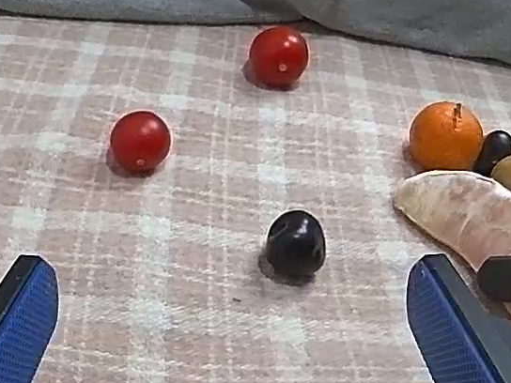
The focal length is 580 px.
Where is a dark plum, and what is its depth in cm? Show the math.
Position in the image: (294, 245)
Edges: (284, 282), (308, 211)
Apparent size = √((308 − 284)² + (282 − 211)²) = 75 px
True size ≈ 2.9 cm
Depth = focal length × true size ÷ apparent size = 580 × 2.9 ÷ 75 = 22.4 cm
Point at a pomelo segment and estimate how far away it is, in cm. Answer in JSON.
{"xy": [489, 220], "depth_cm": 22.6}
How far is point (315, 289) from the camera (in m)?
0.21
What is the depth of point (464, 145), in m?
0.26
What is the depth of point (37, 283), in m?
0.11
